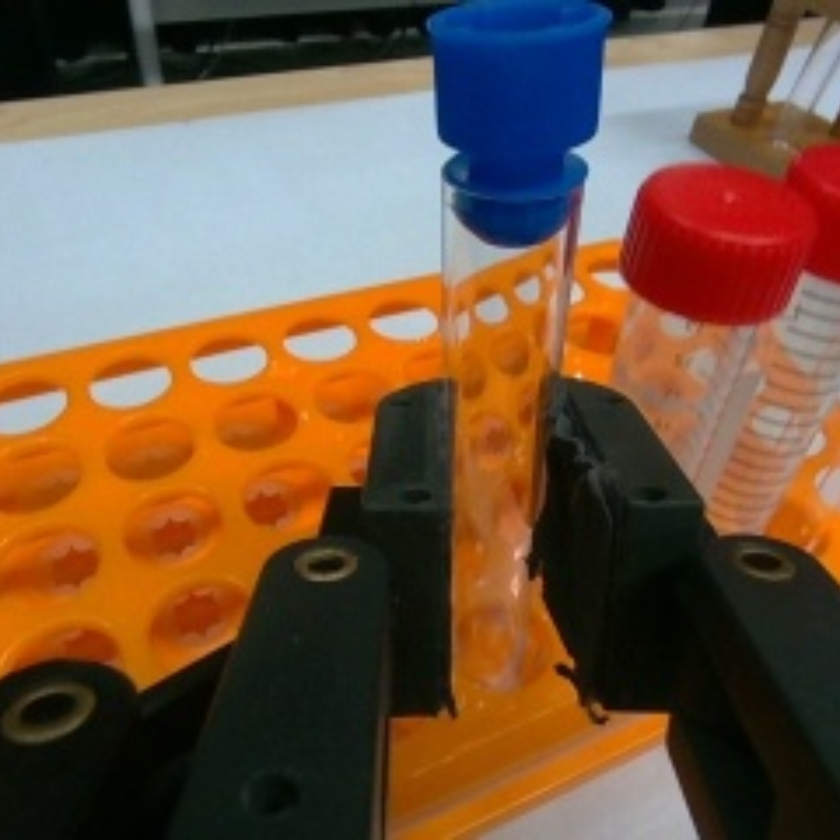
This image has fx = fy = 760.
**Suppose a straight sweep across the picture passes the blue-capped tube and then the red screw cap at (719, 239). Does it end on the right or left side?**
Right

**A gripper sweeps horizontally across the image from the left edge to the right edge. Which does it pass first, the blue-capped tube or the red screw cap at (719, 239)?**
The blue-capped tube

